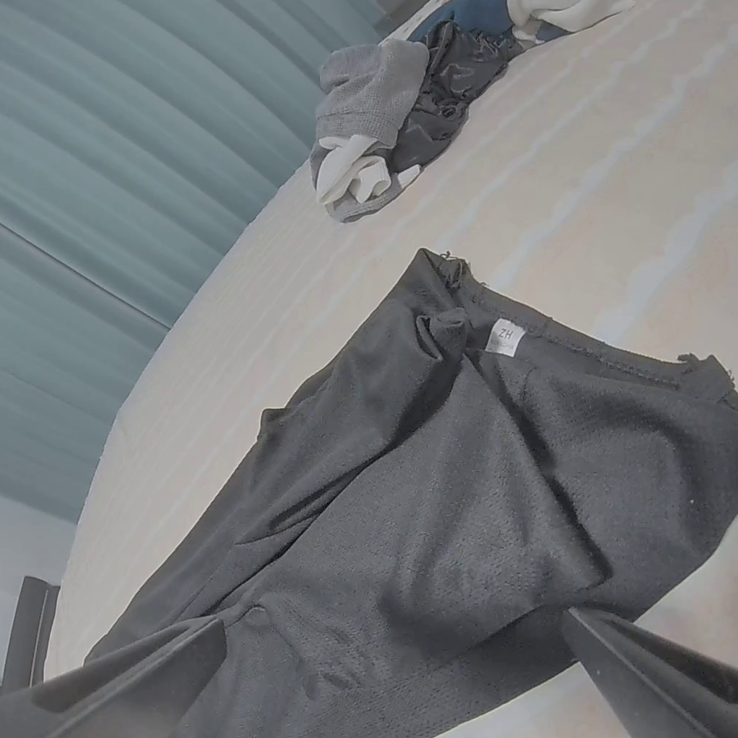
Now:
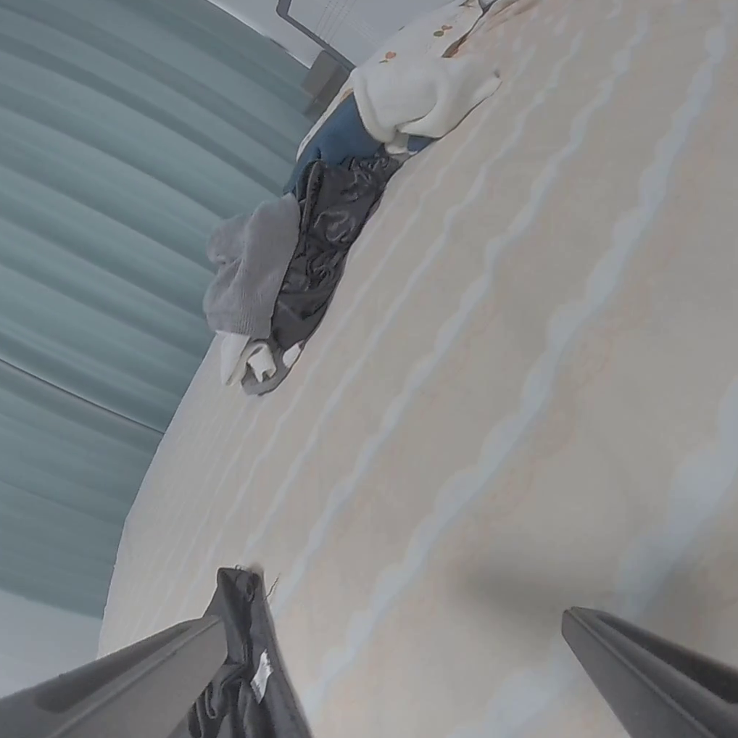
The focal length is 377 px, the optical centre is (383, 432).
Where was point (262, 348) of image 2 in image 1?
[377, 162]
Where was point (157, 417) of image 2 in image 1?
[170, 313]
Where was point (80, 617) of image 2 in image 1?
[56, 521]
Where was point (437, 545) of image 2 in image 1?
[702, 227]
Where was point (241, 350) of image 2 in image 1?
[354, 160]
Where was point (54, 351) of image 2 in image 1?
[72, 230]
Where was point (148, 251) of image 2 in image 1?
[191, 138]
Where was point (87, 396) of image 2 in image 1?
[100, 282]
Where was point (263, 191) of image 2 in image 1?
[321, 96]
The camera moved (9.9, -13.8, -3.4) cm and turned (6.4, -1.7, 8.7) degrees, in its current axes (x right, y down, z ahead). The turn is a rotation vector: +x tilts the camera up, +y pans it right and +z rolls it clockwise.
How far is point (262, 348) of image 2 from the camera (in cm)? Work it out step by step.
In image 1: (377, 162)
Lens distortion: too large to triangulate
Estimated depth ≈ 39.1 cm
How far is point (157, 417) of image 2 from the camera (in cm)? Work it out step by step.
In image 1: (170, 313)
Lens distortion: too large to triangulate
Estimated depth ≈ 162.3 cm
